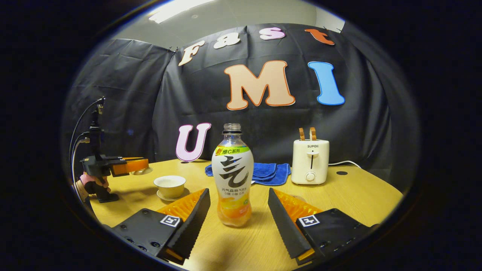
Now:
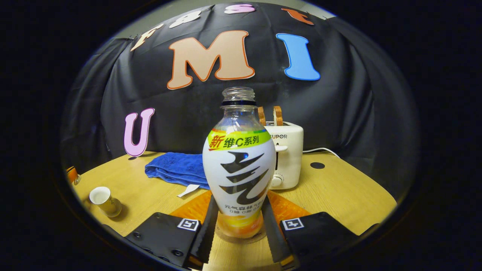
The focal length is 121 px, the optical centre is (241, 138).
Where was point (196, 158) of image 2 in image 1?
hidden
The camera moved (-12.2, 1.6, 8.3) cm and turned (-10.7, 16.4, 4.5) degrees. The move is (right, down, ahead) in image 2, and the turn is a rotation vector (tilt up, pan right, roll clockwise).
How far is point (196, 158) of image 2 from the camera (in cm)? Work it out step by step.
Same point in image 1: hidden, so can't triangulate
Estimated depth ≈ 42.4 cm
